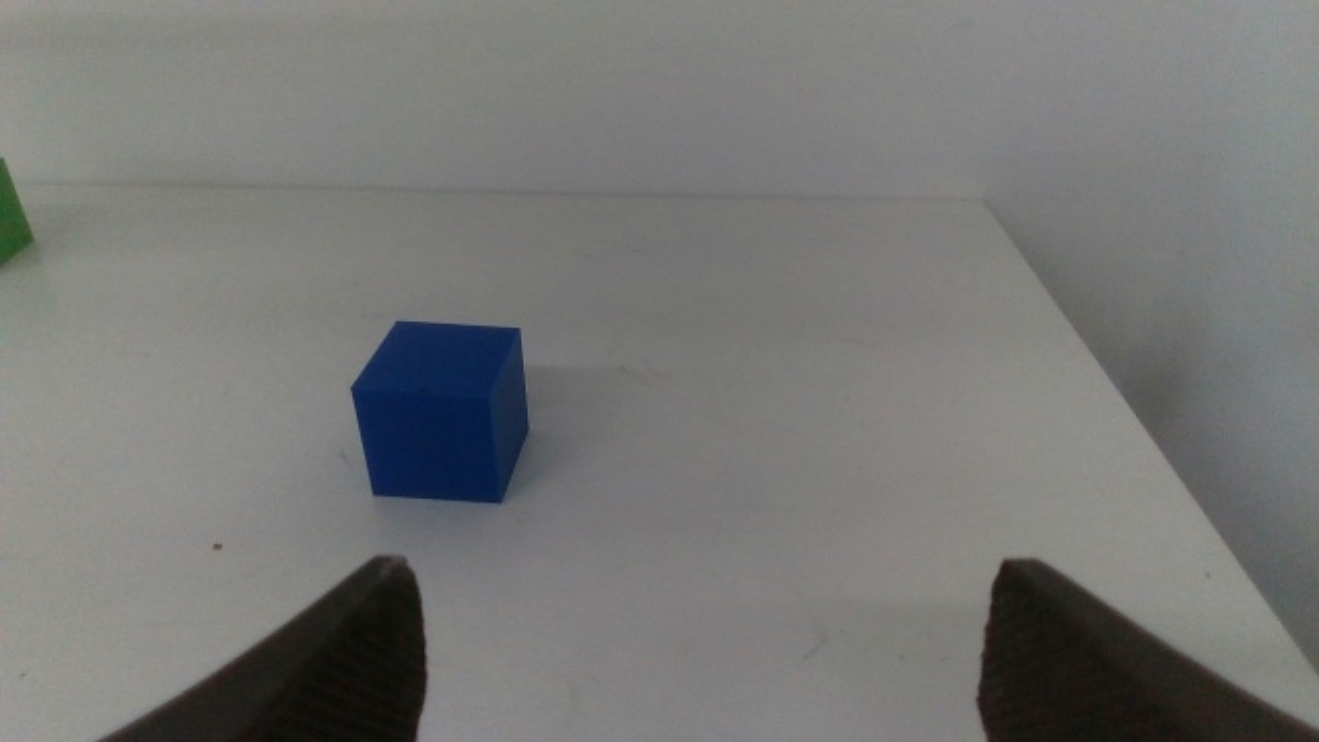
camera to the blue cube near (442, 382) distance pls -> Around 34.0 centimetres
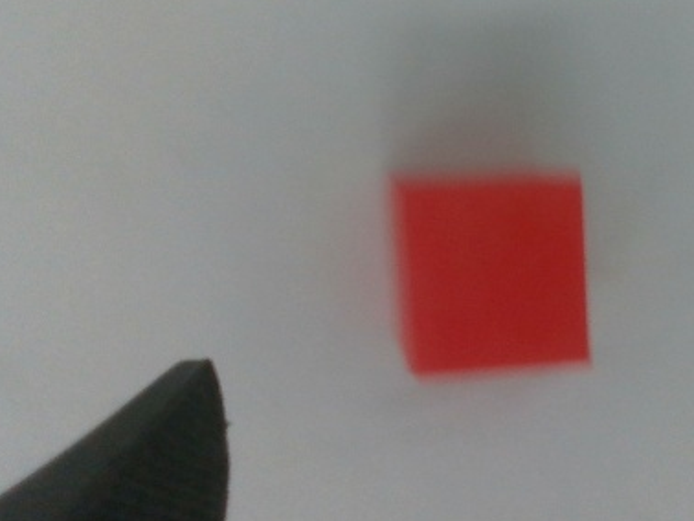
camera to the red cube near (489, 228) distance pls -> Around 21.2 centimetres
